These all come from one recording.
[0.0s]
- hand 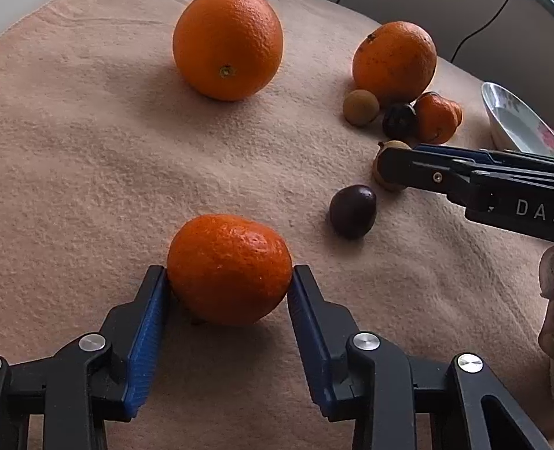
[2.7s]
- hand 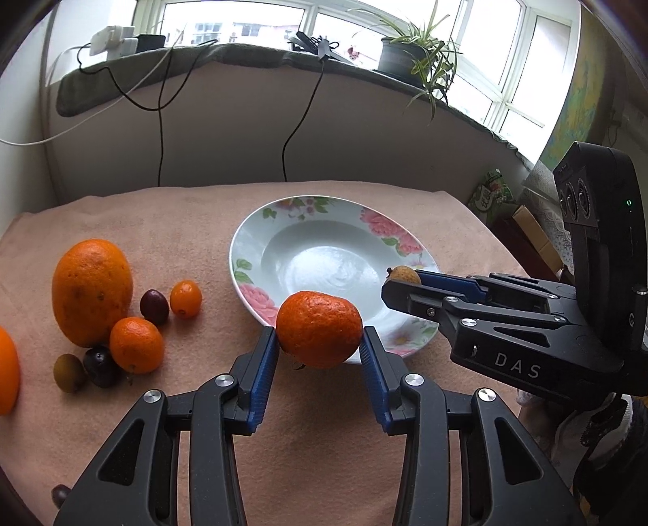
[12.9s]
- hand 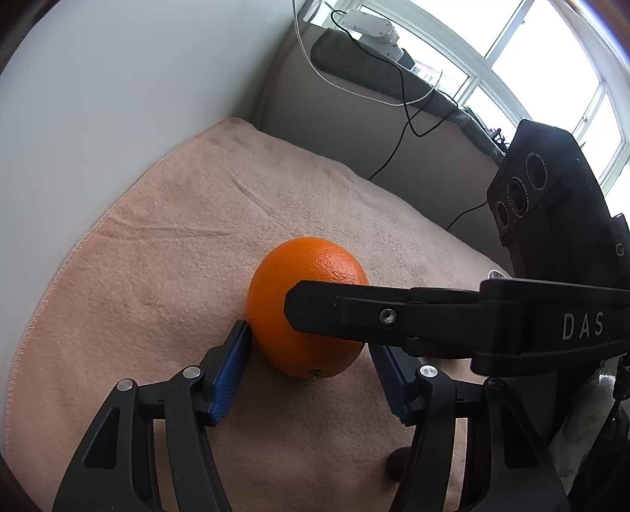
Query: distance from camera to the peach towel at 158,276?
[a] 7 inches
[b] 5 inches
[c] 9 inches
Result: [b]
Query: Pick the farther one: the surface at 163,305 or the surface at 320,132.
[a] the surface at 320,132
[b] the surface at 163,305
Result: [a]
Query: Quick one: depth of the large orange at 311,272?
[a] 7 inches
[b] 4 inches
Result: [b]
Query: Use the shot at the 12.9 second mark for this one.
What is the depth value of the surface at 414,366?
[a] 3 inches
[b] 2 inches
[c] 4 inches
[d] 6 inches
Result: [a]
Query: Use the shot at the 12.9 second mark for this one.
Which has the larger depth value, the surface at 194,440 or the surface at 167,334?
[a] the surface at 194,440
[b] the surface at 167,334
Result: [b]
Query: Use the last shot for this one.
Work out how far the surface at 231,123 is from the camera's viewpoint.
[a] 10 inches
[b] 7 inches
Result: [a]
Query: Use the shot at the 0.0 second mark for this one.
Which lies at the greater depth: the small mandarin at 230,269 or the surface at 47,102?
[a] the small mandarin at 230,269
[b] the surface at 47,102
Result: [b]
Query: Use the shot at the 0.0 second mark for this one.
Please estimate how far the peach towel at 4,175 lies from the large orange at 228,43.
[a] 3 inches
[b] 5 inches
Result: [b]
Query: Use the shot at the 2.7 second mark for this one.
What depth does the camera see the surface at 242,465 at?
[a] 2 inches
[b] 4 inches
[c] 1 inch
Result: [b]
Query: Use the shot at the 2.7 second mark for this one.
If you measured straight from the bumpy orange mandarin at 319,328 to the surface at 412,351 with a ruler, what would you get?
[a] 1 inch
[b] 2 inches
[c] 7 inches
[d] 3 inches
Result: [d]
